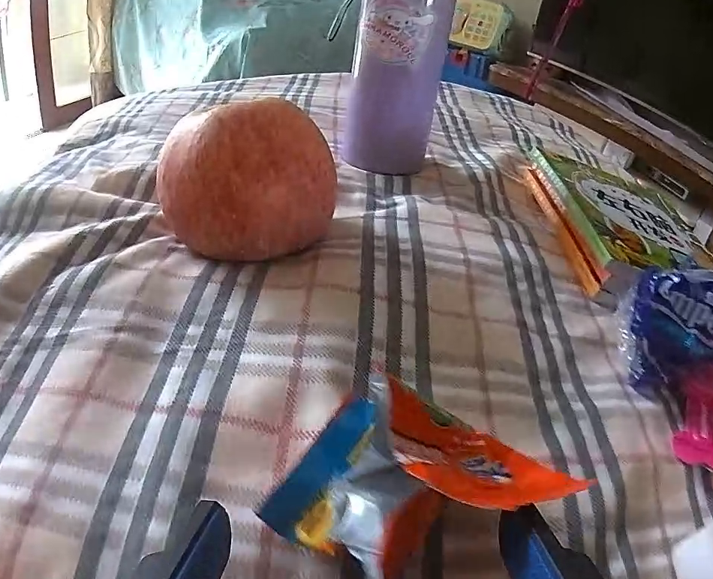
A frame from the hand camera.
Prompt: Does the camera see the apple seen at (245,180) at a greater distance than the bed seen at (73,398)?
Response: Yes.

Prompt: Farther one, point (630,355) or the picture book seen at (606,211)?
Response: The picture book seen at (606,211).

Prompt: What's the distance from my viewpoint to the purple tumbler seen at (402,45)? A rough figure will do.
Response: 10 inches.

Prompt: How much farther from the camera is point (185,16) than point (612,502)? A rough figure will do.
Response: 46 inches.

